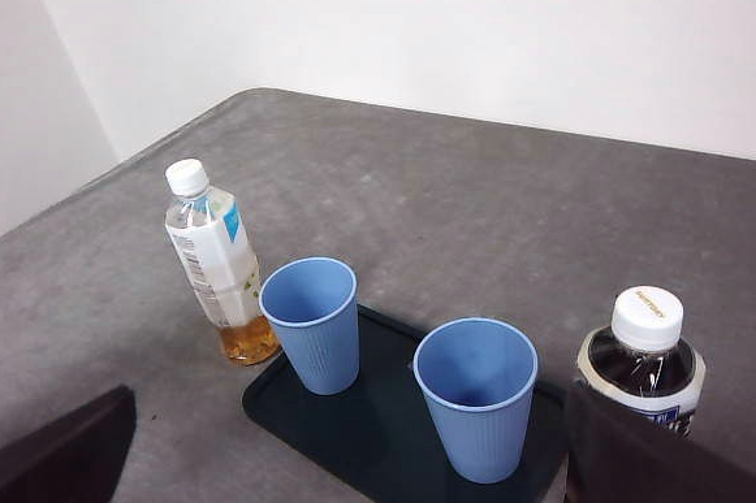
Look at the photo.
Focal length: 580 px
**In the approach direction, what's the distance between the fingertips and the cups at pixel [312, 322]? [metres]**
0.310 m

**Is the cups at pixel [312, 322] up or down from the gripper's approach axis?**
Down

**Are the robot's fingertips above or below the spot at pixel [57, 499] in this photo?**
Above

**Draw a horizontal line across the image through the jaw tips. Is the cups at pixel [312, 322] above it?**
Yes

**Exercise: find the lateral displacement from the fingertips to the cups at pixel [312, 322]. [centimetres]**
Left 3.0 cm

